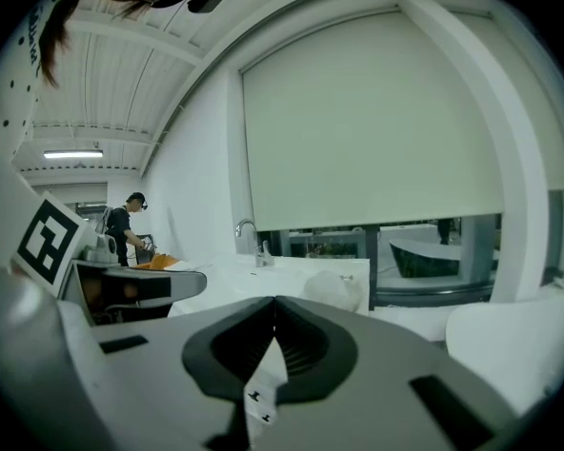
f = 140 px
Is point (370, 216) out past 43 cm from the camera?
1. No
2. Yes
2
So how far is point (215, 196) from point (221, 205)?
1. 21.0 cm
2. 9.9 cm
2
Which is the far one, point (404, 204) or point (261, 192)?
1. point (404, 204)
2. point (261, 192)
2
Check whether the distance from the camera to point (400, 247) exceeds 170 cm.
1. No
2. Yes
1
